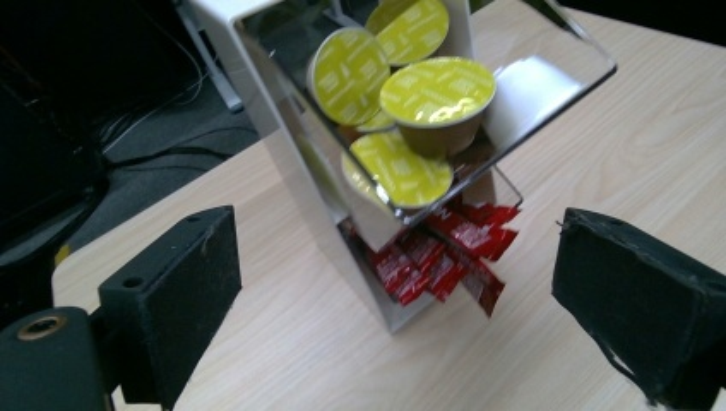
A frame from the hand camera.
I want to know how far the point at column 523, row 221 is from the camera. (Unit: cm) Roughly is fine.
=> The camera is 35 cm from the point at column 523, row 221.
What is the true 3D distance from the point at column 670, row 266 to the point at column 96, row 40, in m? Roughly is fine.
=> Best guess: 2.17 m.
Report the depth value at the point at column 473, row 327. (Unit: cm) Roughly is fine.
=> The depth is 30 cm.
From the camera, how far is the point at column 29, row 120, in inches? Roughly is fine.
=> I'd say 52 in.
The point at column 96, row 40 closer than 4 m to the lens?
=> Yes.
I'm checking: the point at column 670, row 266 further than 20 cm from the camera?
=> No.
